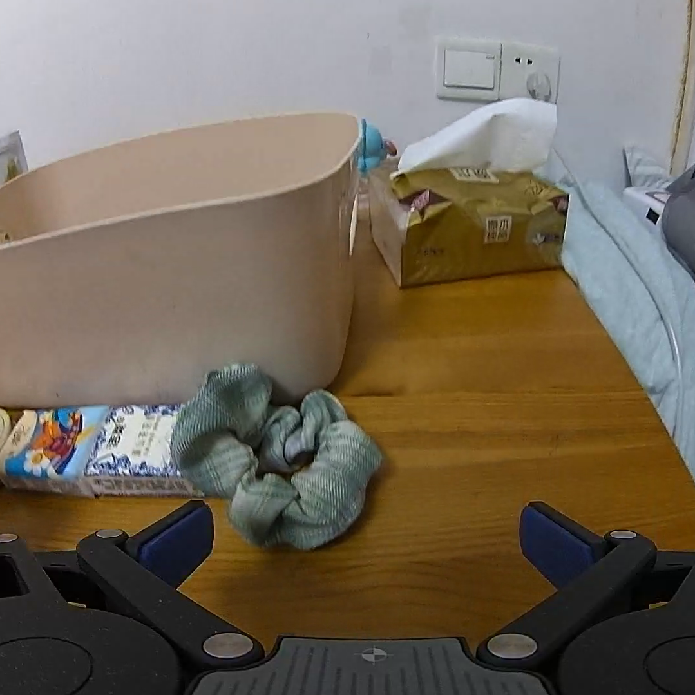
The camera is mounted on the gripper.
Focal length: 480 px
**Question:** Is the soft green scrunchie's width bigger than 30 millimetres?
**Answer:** yep

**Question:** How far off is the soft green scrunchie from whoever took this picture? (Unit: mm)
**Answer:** 183

